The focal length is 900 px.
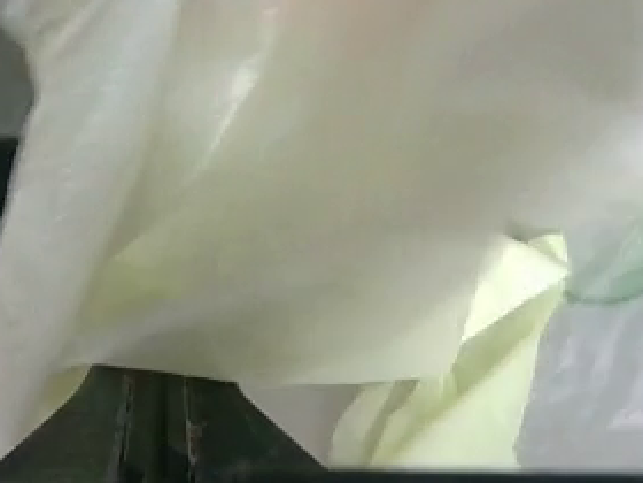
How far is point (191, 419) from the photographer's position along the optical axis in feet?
0.33

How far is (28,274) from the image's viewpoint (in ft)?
0.44

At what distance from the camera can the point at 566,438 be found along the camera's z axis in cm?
27.8

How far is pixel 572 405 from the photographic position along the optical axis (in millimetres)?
278

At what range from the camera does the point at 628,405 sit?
276mm

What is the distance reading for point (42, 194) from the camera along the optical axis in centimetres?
13.9

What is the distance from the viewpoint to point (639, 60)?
0.799 ft

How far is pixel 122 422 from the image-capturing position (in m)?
0.10

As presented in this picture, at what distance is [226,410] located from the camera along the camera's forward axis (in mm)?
103
